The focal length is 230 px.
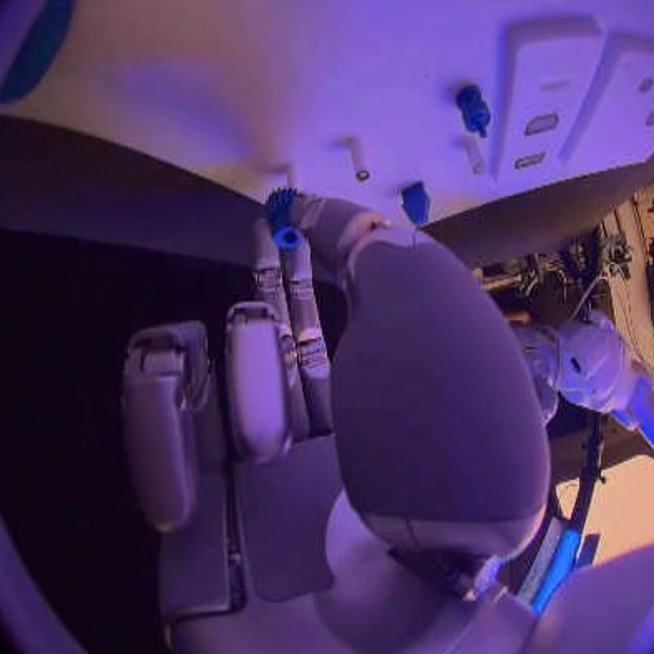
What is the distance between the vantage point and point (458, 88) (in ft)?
0.23

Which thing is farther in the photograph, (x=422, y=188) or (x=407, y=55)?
(x=422, y=188)

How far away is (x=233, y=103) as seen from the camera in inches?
2.84

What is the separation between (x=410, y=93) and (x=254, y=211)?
12.5cm

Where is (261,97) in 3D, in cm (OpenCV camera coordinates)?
(-3.0, -7.6, 7.2)

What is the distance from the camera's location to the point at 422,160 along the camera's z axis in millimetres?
121

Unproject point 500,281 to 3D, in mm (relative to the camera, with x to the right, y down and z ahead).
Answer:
(1168, -229, 1217)

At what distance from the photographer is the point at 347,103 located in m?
0.08

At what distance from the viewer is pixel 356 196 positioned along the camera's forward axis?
157 mm

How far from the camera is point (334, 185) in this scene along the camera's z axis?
0.14m

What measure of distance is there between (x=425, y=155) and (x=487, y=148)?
0.149 feet

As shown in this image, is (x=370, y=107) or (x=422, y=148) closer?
(x=370, y=107)

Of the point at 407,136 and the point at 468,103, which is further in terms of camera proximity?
the point at 407,136

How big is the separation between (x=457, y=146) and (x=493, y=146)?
2.9 cm

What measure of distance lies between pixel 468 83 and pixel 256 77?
0.10 metres

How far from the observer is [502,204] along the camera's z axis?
180 mm

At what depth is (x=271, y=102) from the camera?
0.08 metres

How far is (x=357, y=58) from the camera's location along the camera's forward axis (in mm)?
60

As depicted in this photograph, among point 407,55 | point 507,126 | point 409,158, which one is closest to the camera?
point 407,55

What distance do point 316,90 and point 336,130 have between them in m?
0.03

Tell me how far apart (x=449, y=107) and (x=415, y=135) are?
2.4cm

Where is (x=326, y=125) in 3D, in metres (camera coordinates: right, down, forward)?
(-0.002, -0.079, 0.092)

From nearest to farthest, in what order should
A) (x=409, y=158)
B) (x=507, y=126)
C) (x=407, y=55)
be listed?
(x=407, y=55)
(x=507, y=126)
(x=409, y=158)
